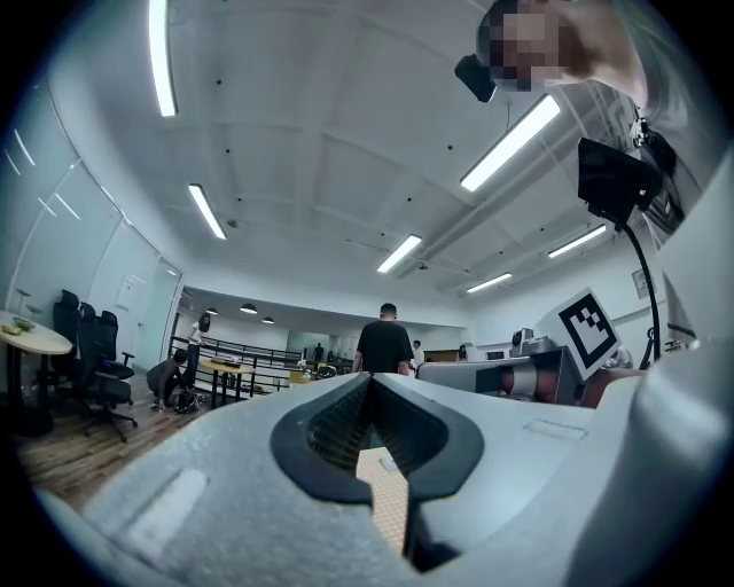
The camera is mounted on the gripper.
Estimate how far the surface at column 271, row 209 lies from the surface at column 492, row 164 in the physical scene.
3.67 metres
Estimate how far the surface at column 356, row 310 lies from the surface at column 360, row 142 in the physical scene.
3.41 metres
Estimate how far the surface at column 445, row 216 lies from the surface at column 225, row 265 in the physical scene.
4.88 metres
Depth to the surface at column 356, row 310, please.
4.24 metres
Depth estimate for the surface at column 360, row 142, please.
1.91 metres
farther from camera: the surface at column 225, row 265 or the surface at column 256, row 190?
The surface at column 225, row 265
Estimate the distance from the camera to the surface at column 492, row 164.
1.22 metres
